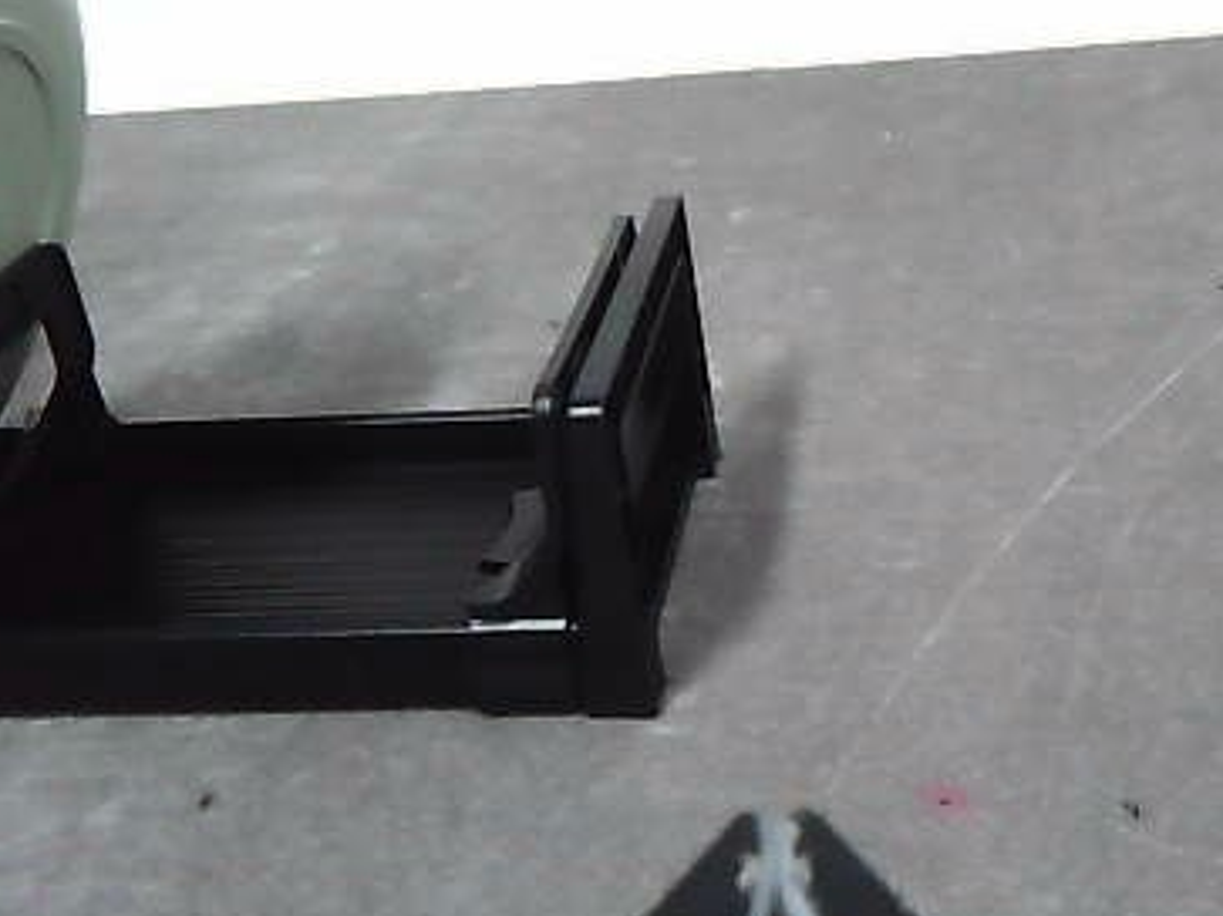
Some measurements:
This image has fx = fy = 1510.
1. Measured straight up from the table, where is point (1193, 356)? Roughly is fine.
~0 inches.
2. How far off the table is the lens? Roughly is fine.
~8 inches.
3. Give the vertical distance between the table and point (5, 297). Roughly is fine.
~3 inches.
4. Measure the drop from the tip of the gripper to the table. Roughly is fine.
~5 inches.
